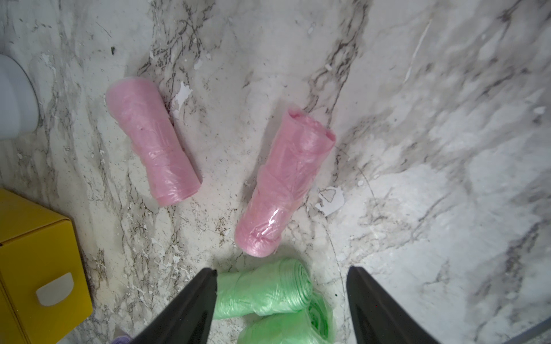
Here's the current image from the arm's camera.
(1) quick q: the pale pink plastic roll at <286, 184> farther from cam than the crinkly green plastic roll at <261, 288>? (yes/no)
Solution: No
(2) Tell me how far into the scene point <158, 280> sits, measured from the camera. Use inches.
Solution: Around 10.3 in
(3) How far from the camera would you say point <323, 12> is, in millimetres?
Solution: Around 124 mm
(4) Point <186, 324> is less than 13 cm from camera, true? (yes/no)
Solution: Yes
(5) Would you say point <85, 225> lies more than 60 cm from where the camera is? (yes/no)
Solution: No
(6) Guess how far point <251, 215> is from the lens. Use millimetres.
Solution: Around 143 mm
